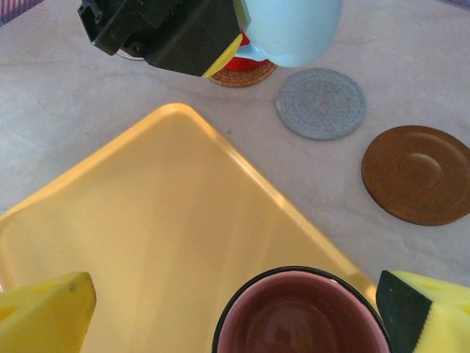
[request] Looking at the gripper, is the pink cup seen at (292, 309) off to its left or its right?
[reply] right
[request] How far are the tips of the gripper jaws from the yellow tray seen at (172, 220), in centimeters? No need to be exact. Just the number.
[reply] 22
[request] Verify: TCP axis passes within 4 centimetres of the woven coaster seen at (320, 103).
[reply] nope
[request] In this image, is the pale blue cup seen at (289, 32) less than 11 centimetres from the tips of the fingers?
[reply] nope
